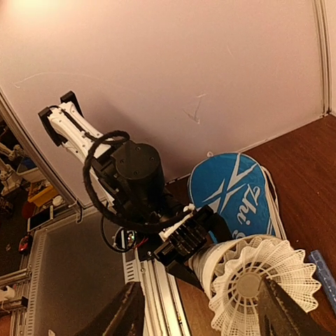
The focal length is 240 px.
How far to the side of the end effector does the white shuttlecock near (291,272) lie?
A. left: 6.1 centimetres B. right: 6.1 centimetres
B
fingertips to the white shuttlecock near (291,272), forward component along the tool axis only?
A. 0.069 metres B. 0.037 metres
B
